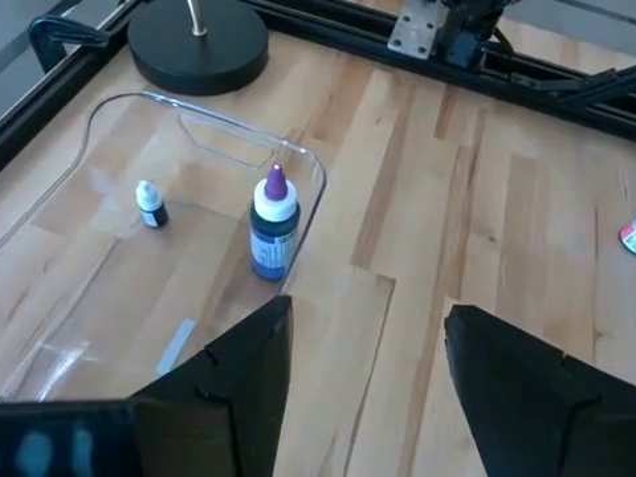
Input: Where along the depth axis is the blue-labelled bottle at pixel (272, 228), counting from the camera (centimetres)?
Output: Depth: 28.8 centimetres.
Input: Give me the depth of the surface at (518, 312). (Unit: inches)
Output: 14.2 inches.
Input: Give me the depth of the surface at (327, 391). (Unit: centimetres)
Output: Around 31.5 centimetres.
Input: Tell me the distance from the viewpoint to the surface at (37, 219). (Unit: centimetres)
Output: About 36.7 centimetres.
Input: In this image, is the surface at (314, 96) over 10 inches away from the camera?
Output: Yes
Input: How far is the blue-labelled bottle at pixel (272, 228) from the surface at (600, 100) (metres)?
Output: Around 0.417 metres, point to point.
